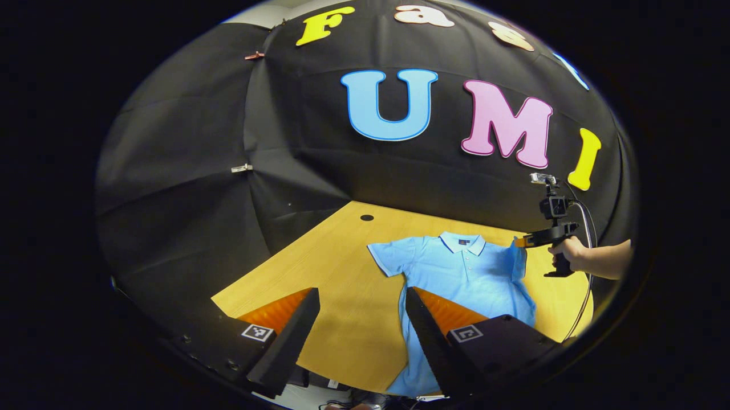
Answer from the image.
How far from the camera would you say the spot at pixel column 439, row 230 is?

62.1 centimetres

Farther one, the spot at pixel column 287, row 165 or the spot at pixel column 428, row 133?

The spot at pixel column 287, row 165

Where along the depth axis is the spot at pixel column 416, row 229, counting from the camera?

63.4 centimetres

Verify: the spot at pixel column 358, row 233 has smaller depth from the camera than the spot at pixel column 427, row 254. Answer yes or no.

No

How far off is the spot at pixel column 331, row 319 from whoever took this picture?

29.5 centimetres

